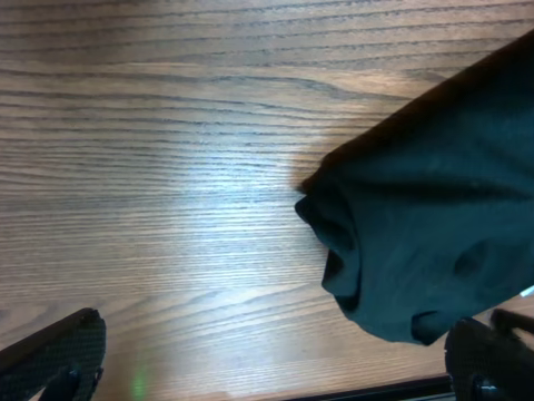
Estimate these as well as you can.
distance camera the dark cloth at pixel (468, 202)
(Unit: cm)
19.5 centimeters
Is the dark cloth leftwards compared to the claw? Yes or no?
no
